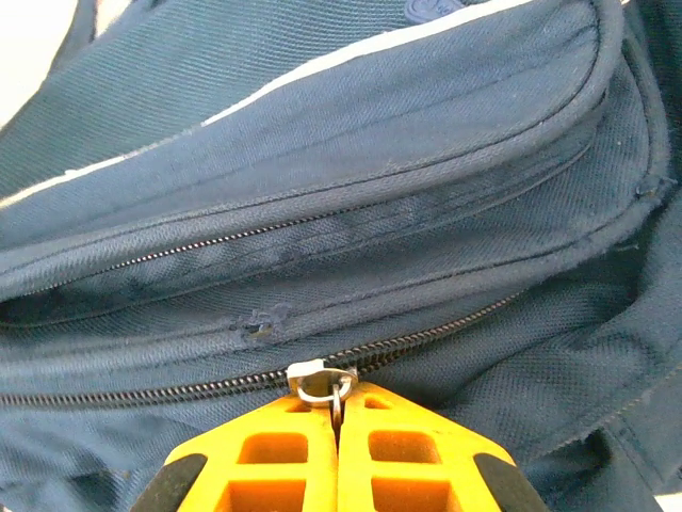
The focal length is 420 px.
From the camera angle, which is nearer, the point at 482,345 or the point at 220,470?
the point at 220,470

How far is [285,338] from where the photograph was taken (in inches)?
3.69

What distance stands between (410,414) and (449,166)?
0.05 meters

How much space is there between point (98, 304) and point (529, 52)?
12.5 cm

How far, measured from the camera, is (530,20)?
0.10 m

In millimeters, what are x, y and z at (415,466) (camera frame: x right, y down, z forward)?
(11, 31, 61)

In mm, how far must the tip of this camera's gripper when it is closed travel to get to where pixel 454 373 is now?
27

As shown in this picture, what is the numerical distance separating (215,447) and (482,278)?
0.06 meters

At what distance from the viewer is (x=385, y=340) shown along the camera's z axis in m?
0.10

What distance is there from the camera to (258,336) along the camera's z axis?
0.09 metres

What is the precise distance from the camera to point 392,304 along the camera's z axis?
94 millimetres

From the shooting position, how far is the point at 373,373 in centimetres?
9.7

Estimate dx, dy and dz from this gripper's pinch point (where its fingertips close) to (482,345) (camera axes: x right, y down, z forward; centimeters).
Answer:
(3.3, -1.3, 0.4)

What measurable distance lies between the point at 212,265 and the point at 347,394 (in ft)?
0.14

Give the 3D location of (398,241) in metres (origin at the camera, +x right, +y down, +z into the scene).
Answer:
(0.014, -0.003, 0.101)

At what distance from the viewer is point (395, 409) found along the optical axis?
0.08 meters

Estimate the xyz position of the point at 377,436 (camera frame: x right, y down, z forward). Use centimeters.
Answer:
(0.7, 3.1, 7.1)

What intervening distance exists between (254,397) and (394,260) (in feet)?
0.15

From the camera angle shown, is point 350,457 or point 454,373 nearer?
point 350,457

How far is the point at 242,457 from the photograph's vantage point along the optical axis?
65 mm

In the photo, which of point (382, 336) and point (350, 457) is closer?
point (350, 457)

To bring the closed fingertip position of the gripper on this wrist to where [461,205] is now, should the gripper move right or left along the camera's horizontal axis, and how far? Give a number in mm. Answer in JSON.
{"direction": "right", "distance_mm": 29}

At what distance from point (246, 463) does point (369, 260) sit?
5.2 centimetres

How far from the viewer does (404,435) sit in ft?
0.24
